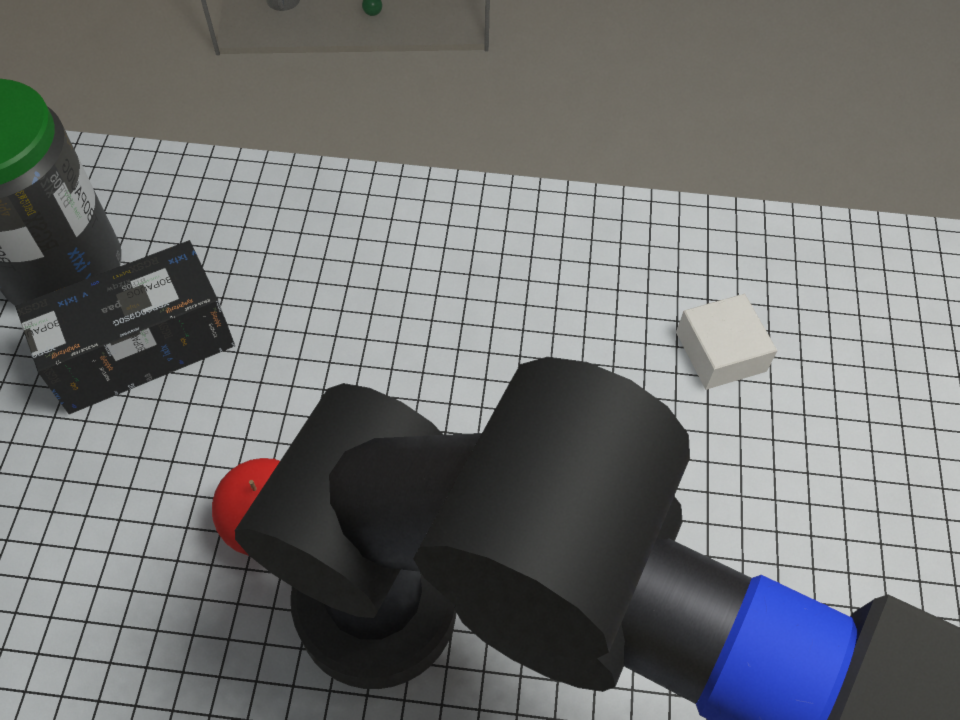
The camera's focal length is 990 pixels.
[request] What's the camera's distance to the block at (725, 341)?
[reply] 26 in.
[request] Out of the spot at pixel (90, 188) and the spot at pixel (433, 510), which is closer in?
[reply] The spot at pixel (433, 510).
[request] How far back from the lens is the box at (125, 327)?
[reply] 25 in.
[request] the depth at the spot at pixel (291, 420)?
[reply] 26 in.
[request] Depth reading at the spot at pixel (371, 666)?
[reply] 22 in.
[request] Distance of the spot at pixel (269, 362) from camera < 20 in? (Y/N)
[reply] N.
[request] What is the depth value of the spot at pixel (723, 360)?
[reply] 26 in.
